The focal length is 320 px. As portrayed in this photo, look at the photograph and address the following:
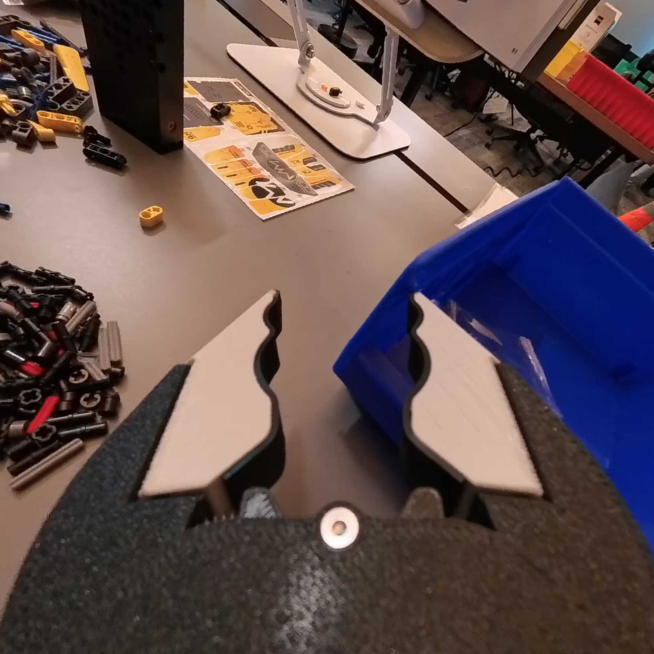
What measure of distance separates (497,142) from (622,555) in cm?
398.6

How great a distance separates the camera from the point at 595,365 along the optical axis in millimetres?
311

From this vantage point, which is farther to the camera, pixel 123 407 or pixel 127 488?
pixel 123 407

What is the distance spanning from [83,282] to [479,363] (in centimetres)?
20.2

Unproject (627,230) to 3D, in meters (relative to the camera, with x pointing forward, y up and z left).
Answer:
(0.267, 0.086, -0.270)

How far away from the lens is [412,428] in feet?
0.234

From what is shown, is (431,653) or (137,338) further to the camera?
(137,338)

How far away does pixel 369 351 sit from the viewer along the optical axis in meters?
0.161

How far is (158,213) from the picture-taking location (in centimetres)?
21.7

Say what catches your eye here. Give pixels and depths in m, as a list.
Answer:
- grey table [214,265]: 0.220 m
- blue plastic bin [587,273]: 0.296 m
- black upright block [132,46]: 0.209 m
- sticker sheet [264,166]: 0.301 m

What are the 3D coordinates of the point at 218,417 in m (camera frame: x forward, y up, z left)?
(0.078, -0.021, 0.025)

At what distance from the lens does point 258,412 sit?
0.258 ft

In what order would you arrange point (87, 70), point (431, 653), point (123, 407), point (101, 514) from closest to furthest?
1. point (431, 653)
2. point (101, 514)
3. point (123, 407)
4. point (87, 70)

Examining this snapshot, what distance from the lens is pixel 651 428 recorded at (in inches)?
9.39

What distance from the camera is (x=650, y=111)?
1059 mm

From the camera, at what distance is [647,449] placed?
225 millimetres

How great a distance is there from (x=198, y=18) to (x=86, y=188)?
0.364 metres

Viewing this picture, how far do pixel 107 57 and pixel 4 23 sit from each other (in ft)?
0.407
